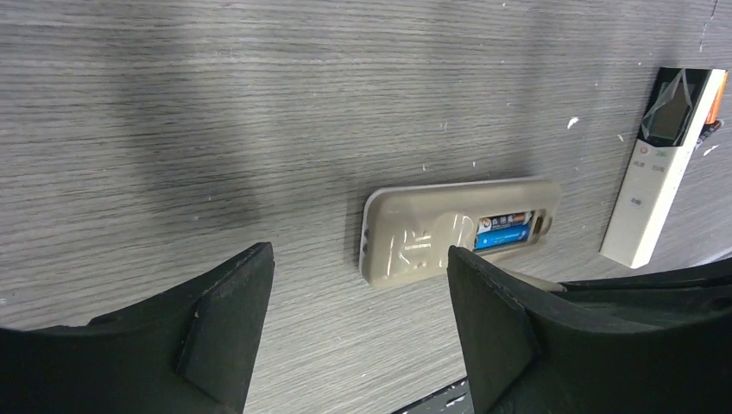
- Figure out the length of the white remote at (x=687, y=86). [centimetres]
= 14.8
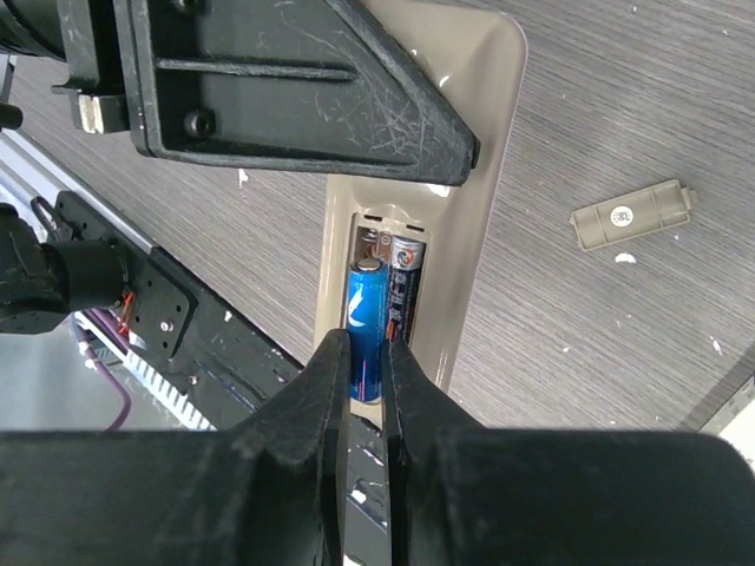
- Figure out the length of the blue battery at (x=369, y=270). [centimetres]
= 4.0
